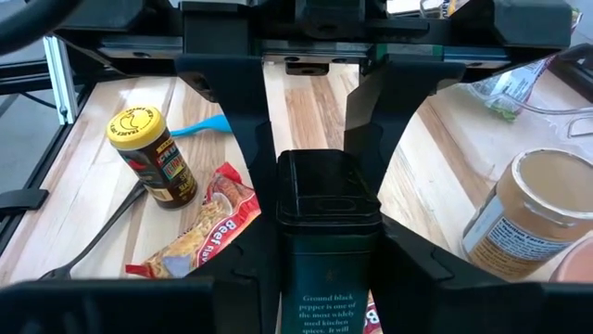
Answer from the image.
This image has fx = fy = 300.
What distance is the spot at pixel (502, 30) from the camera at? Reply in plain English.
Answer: The depth of the spot at pixel (502, 30) is 4.0 inches.
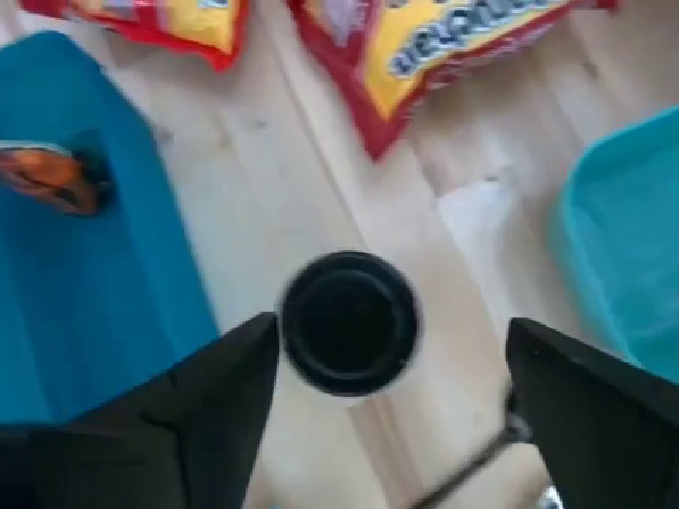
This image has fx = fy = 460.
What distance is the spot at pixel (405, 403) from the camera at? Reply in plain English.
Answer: The depth of the spot at pixel (405, 403) is 9.2 inches.
